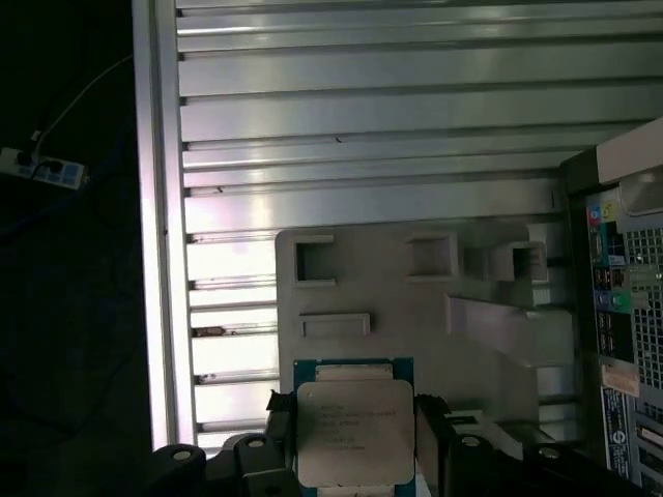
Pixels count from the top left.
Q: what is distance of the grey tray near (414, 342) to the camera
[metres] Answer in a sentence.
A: The grey tray near (414, 342) has a depth from the camera of 0.344 metres.
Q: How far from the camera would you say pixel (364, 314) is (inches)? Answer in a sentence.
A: From where the picture was taken, pixel (364, 314) is about 13.0 inches away.
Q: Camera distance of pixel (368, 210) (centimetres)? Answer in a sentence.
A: Seen from the camera, pixel (368, 210) lies at a depth of 35.3 centimetres.
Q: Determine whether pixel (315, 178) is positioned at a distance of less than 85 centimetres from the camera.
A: yes
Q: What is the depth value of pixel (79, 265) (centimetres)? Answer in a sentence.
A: In camera coordinates, pixel (79, 265) has a depth of 113.9 centimetres.
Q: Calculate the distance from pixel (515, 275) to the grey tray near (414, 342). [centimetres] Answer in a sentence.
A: As the crow flies, pixel (515, 275) to the grey tray near (414, 342) is 10.1 centimetres.
